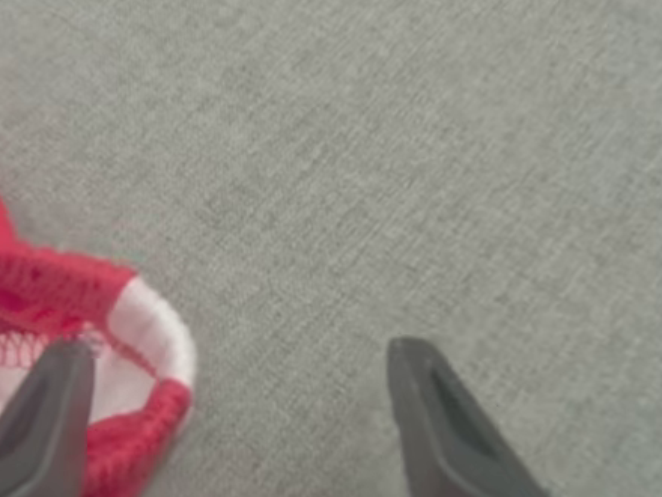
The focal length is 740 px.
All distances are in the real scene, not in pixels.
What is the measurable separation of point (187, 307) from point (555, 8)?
0.114 meters

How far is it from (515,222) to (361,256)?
0.032 metres

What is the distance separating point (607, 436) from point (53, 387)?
0.096 meters

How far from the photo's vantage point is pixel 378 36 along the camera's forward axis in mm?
172

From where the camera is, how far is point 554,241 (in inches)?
5.92

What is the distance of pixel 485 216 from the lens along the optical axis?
0.151 meters

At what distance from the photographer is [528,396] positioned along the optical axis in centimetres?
13.4

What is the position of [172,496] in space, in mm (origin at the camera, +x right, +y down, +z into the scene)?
(-26, 41, 117)

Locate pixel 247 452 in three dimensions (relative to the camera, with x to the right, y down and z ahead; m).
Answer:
(-0.014, 0.035, 0.123)

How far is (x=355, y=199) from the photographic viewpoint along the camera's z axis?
0.150 m

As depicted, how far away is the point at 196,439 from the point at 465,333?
53mm

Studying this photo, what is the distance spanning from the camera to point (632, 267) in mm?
150

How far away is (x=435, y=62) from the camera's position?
0.557 ft

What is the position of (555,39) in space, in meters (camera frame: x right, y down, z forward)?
(0.051, -0.047, 0.177)

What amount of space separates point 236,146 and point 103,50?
1.60 inches

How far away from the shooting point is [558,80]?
0.561 feet

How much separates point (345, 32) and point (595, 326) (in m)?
0.084

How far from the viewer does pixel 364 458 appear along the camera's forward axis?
12.5 cm
